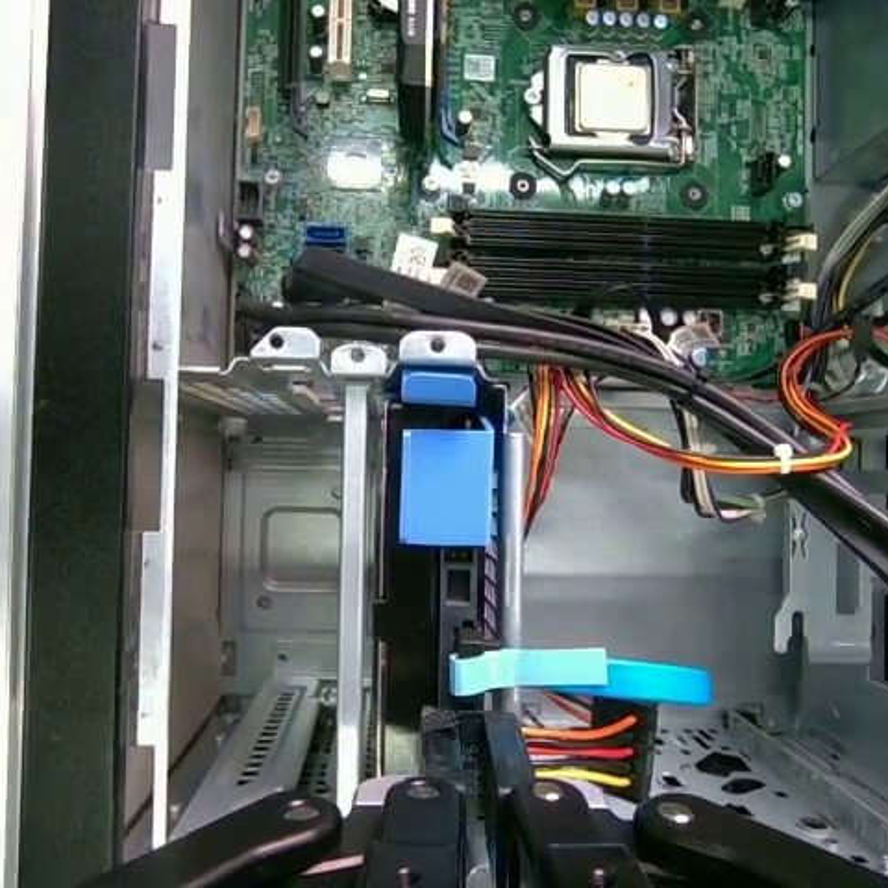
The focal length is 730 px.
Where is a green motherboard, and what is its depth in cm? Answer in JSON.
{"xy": [333, 161], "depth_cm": 30.7}
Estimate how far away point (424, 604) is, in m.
0.168
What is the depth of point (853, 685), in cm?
28.2
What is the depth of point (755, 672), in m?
0.325
